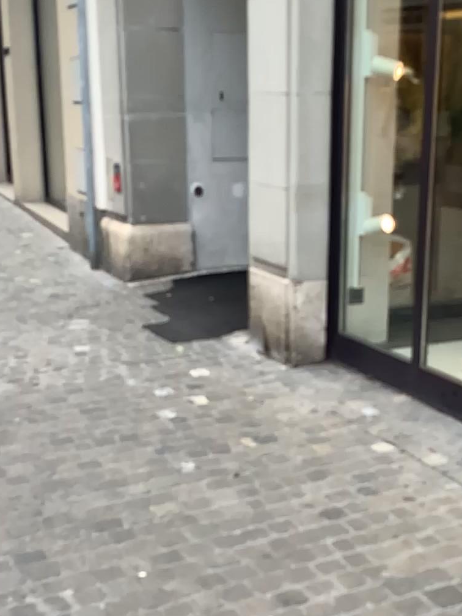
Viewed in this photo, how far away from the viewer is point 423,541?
9.61ft

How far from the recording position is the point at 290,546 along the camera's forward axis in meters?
2.93

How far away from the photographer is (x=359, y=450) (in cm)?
368

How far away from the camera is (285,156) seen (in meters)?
4.63

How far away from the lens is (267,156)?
15.3ft

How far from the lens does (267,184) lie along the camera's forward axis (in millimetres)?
4708

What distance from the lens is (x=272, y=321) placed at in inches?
191

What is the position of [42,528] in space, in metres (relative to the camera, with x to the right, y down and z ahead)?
(-0.61, 0.72, 3.15)

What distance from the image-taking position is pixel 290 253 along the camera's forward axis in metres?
4.72

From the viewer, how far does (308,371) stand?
467 cm

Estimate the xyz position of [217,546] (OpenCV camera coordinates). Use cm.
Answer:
(-4, 74, 296)

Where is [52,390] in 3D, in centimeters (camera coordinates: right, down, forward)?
(-83, 39, 452)
